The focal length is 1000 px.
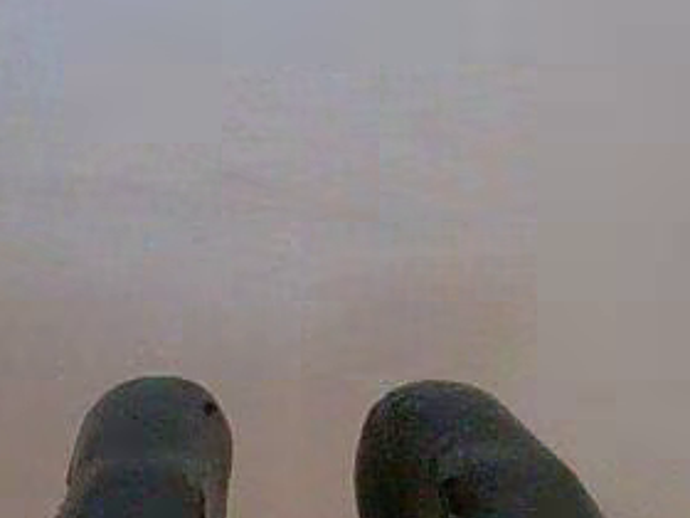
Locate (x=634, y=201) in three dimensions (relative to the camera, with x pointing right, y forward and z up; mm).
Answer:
(67, 251, 13)

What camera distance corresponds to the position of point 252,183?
27.6 cm

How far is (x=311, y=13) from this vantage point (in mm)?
245

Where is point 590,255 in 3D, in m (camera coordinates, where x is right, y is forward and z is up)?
(0.060, 0.261, 0.000)

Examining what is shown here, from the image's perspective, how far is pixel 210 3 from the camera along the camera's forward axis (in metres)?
0.250

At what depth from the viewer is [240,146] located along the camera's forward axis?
0.887ft

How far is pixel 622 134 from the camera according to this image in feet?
0.796

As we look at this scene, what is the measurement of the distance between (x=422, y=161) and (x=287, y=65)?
4.1cm

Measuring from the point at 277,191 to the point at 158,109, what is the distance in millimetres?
38

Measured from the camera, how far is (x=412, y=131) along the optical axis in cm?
25.5

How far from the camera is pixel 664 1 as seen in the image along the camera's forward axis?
0.225 metres

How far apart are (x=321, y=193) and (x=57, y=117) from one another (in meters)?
0.078

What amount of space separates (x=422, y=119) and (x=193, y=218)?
7.4 centimetres

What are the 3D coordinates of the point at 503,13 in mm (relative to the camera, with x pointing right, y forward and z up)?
(34, 234, 54)

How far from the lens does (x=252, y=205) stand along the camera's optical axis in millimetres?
280

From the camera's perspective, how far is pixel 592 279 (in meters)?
0.264
